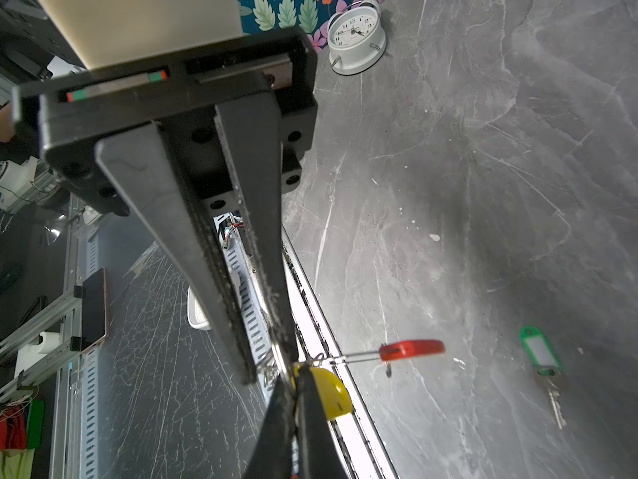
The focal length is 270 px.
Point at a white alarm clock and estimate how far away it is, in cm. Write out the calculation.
Position in the image: (356, 32)
Opposite edges: (328, 44), (383, 31)
Size in the image = √((383 - 328)² + (44 - 31)²) = 57 px
True size ≈ 10.6 cm
Distance = focal length · true size / size in the image = 270 · 10.6 / 57 = 50.2 cm
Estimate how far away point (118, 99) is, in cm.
8.2
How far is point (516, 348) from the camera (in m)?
0.299
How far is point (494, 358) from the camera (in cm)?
30.4
